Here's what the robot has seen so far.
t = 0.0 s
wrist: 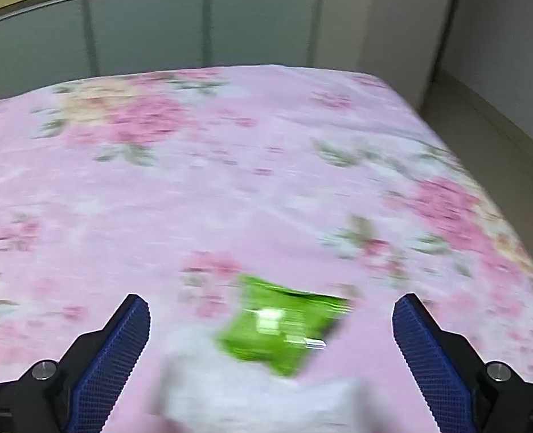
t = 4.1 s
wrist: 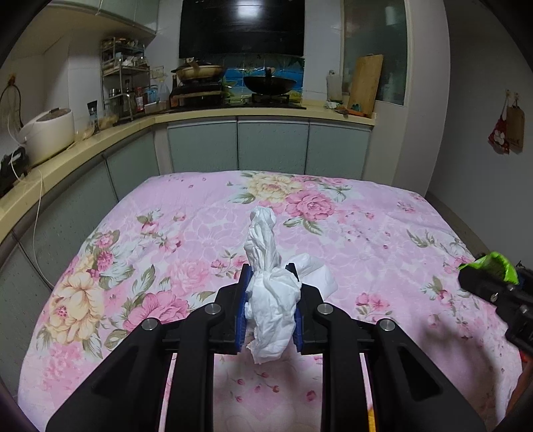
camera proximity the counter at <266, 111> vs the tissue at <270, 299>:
The tissue
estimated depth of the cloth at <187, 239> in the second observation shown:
0.247 m
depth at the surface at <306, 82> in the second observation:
1.243 m
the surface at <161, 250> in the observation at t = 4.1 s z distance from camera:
0.229 m
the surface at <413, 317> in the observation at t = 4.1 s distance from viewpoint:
0.159 m
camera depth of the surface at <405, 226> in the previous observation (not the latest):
0.256 m
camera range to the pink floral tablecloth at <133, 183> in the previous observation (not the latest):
0.268 m
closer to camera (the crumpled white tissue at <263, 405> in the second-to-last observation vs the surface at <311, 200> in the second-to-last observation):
The crumpled white tissue at <263, 405> in the second-to-last observation
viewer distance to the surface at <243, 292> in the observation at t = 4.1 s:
0.086 m
